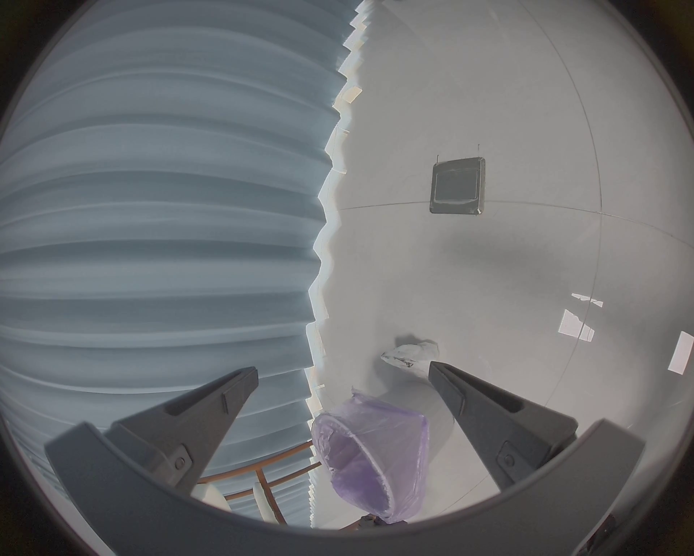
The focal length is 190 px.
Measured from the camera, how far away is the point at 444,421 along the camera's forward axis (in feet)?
1.012

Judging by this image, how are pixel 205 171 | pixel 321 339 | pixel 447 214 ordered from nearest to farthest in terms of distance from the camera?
pixel 447 214 → pixel 205 171 → pixel 321 339

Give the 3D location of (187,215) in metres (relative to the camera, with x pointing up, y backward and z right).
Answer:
(0.176, -0.416, -0.449)

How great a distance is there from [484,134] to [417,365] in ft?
1.615

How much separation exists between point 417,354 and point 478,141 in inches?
18.10

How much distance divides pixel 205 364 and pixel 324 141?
0.961 metres

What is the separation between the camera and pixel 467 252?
32.3 cm

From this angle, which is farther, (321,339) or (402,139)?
(321,339)

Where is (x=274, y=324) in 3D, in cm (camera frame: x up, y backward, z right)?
(-17.3, -65.8, -26.7)

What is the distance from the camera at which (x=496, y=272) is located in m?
0.278

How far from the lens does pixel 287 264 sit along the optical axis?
0.644 m

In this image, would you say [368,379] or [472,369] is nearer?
[472,369]

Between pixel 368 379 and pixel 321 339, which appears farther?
pixel 321 339

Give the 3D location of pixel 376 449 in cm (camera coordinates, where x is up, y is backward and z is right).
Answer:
(-25.0, -21.1, 4.5)

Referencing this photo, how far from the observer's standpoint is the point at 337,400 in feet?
2.328

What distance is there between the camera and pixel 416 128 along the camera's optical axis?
0.381 m

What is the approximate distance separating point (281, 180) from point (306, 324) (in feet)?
1.877

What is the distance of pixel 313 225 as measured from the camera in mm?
672

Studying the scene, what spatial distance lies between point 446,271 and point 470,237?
0.281 feet

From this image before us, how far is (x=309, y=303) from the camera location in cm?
78.7

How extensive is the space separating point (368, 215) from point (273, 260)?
34.7 centimetres

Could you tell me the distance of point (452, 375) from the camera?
2.92 inches

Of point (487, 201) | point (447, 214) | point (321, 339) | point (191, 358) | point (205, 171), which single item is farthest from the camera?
point (321, 339)
